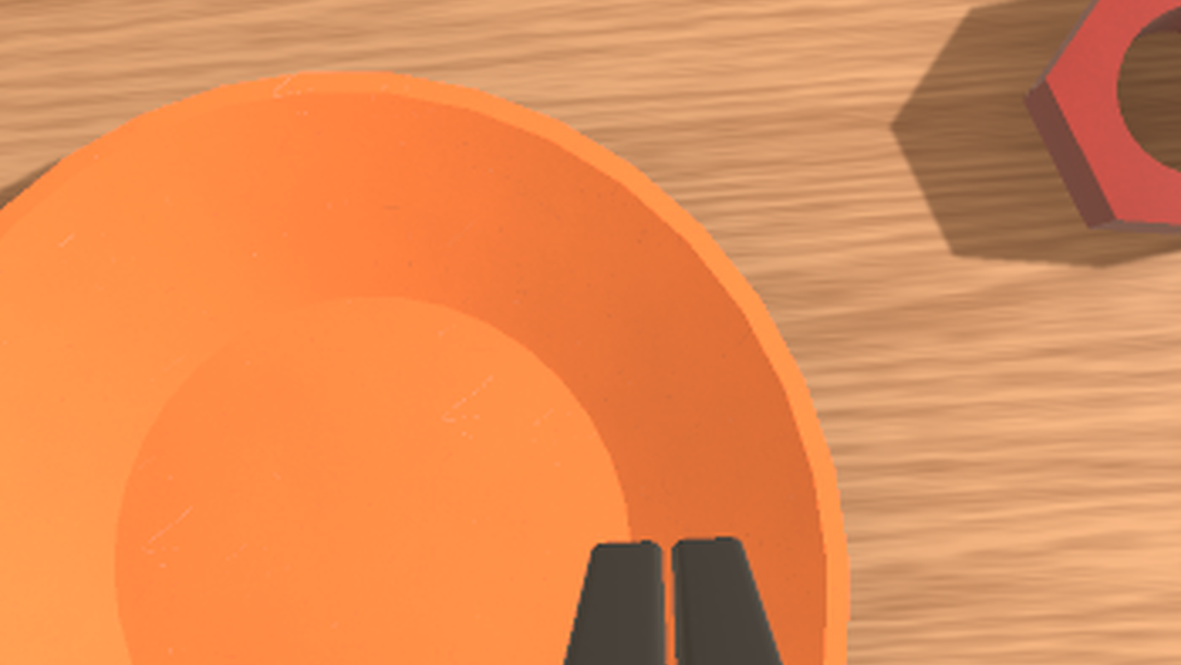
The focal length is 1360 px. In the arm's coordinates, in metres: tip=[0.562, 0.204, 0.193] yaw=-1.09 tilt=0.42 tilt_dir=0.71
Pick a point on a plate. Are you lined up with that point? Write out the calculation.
Plate: pixel (295, 565)
Spot straight below the gripper: (738, 449)
Error right in the image ≈ -0.071 m
Error up in the image ≈ -0.017 m
Image right, in the arm's axes = (cos(yaw), sin(yaw)) = (cos(-1.09), sin(-1.09)) = (0.462, -0.887)
Image up, in the arm's axes = (-sin(yaw), cos(yaw)) = (0.887, 0.462)
Move = error right × image right + error up × image up = -0.071 × (0.462, -0.887) + (-0.017) × (0.887, 0.462) = (-0.048, 0.055) m
Target = tip + move = (0.562, 0.204) + (-0.048, 0.055) = (0.514, 0.259) m
Length of the move = √((-0.048)² + 0.055²) = 0.073 m
Lined up (within 0.02 m)? 0.073 ≥ 0.02, so no
